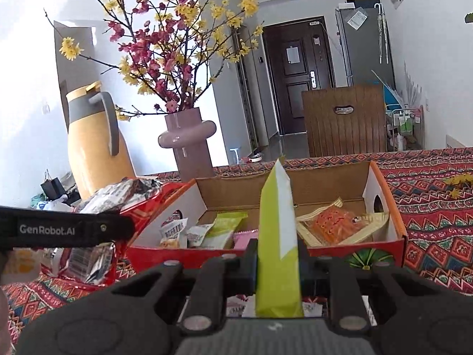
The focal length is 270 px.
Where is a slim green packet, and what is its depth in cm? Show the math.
Pixel: (277, 232)
Edge pixels: (258, 240), (297, 237)
Size in the image = √((297 − 258)² + (240 − 237)²) = 39 px
Physical size ≈ 1.7 cm
Distance = focal length × physical size ÷ size in the image = 270 × 1.7 ÷ 39 = 11.8 cm
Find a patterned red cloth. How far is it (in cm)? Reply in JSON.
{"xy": [472, 229], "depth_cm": 29.4}
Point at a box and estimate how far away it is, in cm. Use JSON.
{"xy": [381, 189], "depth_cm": 33.0}
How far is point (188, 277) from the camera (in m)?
0.09
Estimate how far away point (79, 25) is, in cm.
229.1
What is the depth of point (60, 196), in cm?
176.2
